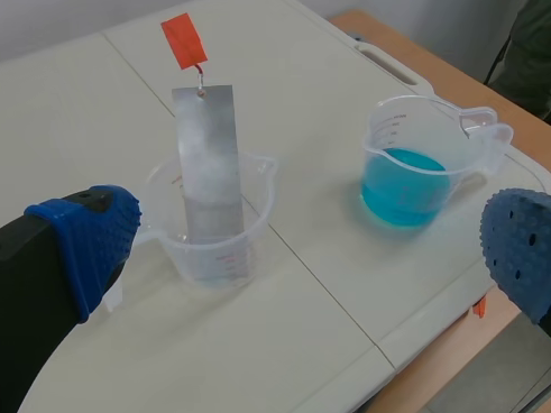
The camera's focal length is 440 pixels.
From where the camera is, is the spot at pixel (65, 323) the more distant one compared to the spot at pixel (140, 3)?
No
Determine whether the spot at pixel (63, 130) is positioned at a distance of less than 30 cm from the camera.
No
Check which of the spot at pixel (338, 77) and the spot at pixel (383, 143) is farther from the camera.
spot at pixel (338, 77)
I want to know how far the spot at pixel (439, 92) is from the spot at pixel (65, 323). (in cm) Leave out the unit.
91.0
How far is the spot at pixel (195, 376) from the spot at pixel (338, 77), in cm? Leave out the unit.
38.3
Given 200 cm, is the spot at pixel (439, 92) nearer the camera than that?
Yes
